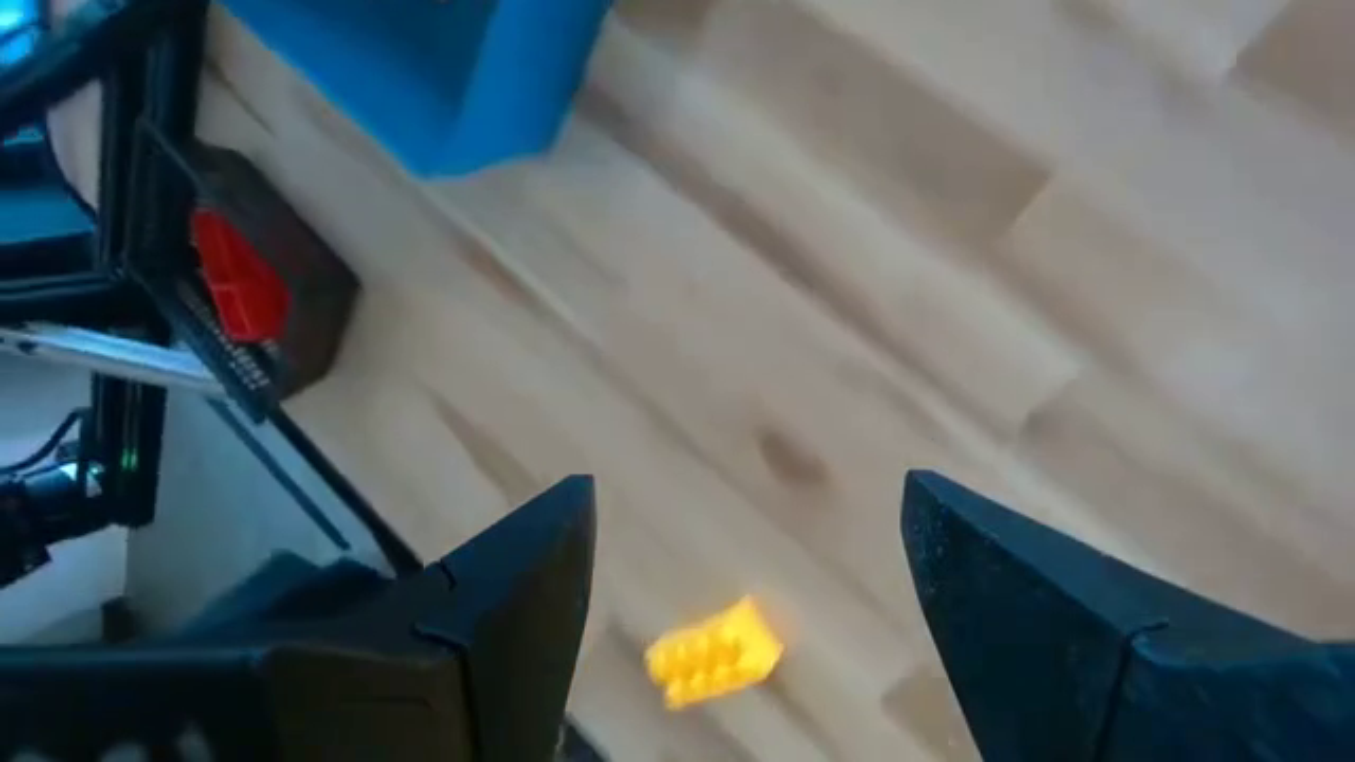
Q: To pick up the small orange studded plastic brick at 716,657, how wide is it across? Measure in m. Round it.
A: Maybe 0.03 m.
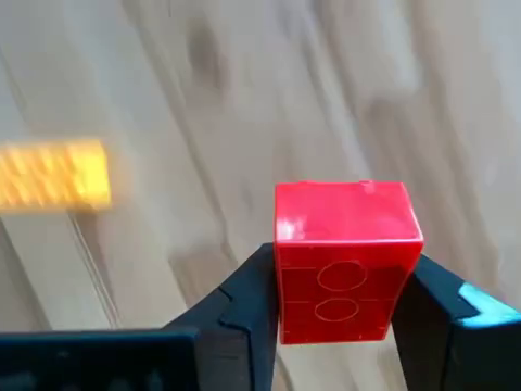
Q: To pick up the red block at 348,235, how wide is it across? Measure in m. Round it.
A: Maybe 0.03 m.
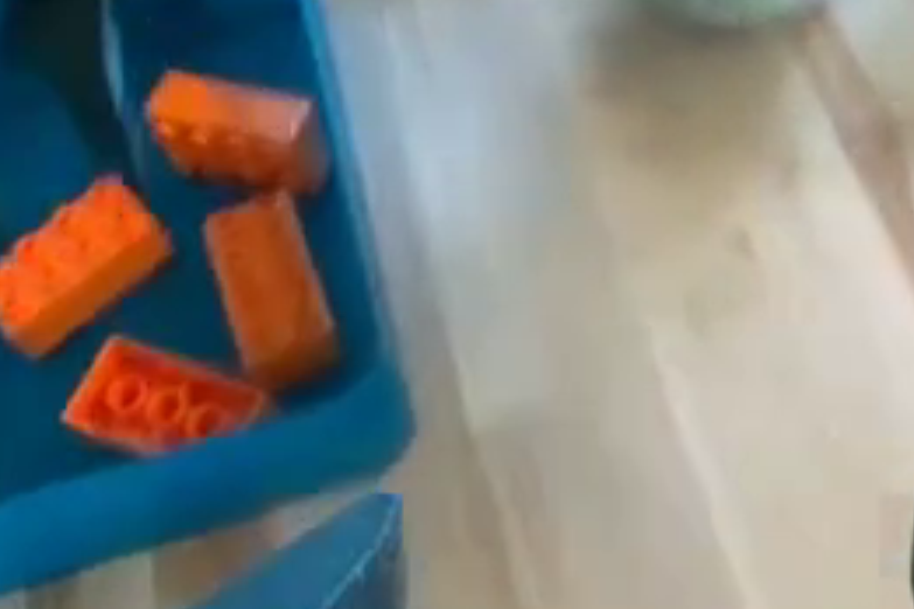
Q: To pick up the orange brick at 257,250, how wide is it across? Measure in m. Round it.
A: Maybe 0.03 m.
